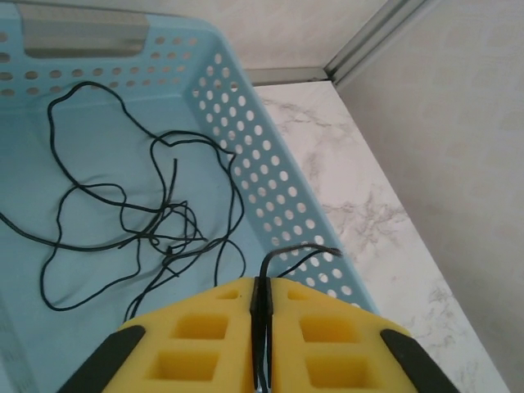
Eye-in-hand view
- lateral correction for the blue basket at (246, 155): left
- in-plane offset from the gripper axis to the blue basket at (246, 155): left: 0.018 meters and down: 0.036 meters
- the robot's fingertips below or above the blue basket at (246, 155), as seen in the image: below
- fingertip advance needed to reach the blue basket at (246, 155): 0.198 meters
